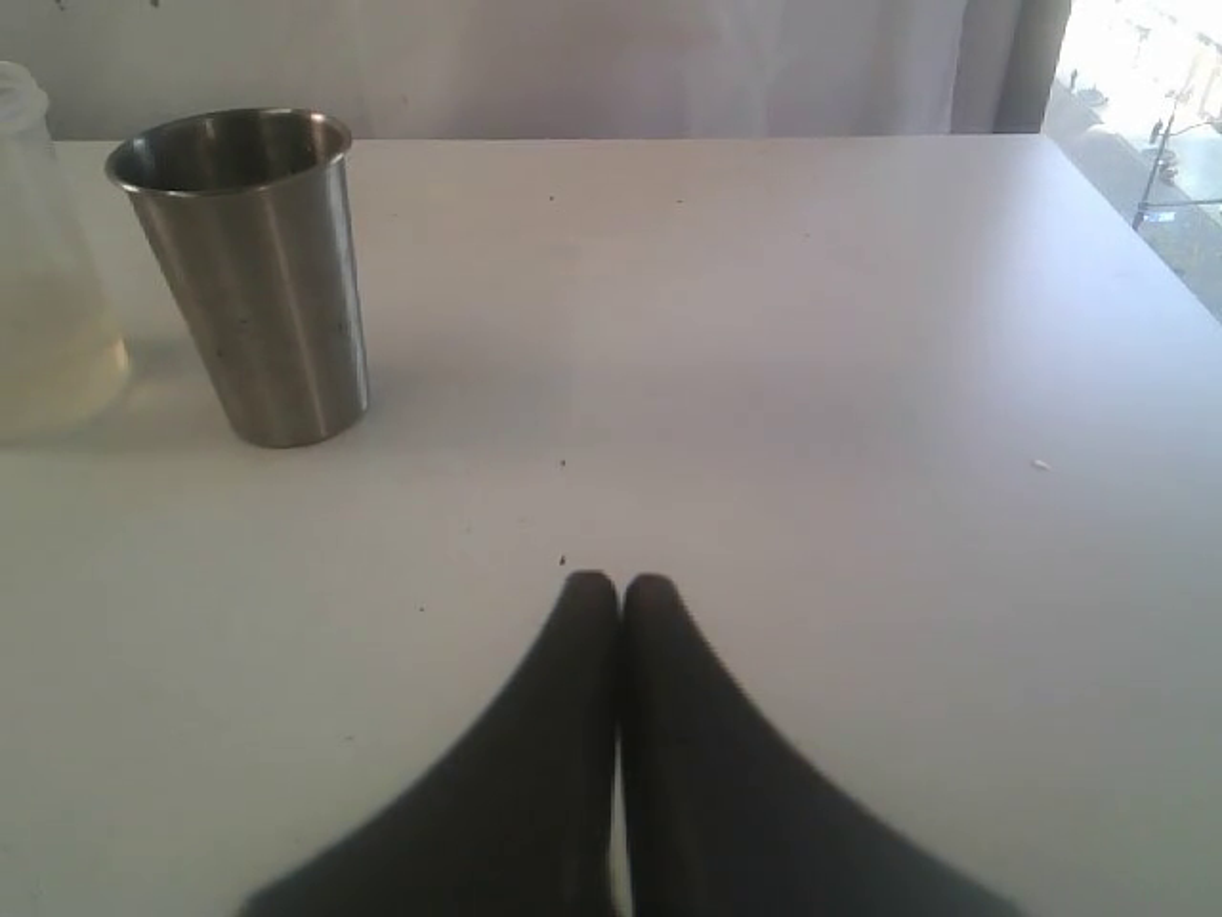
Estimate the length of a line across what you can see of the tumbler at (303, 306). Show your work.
Physical size: about 14.0 cm
Edge pixels: (207, 112), (359, 419)
Size in the image = sqrt((359 - 207)^2 + (419 - 112)^2) = 343 px
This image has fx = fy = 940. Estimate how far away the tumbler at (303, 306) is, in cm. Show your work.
Depth = focal length * physical size / size in the image = 940 * 14.0 / 343 = 38.4 cm
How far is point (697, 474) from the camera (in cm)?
39.0
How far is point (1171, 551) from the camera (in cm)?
34.6
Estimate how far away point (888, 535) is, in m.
0.357
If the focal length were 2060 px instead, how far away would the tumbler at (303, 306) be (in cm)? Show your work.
Depth = focal length * physical size / size in the image = 2060 * 14.0 / 343 = 84.1 cm
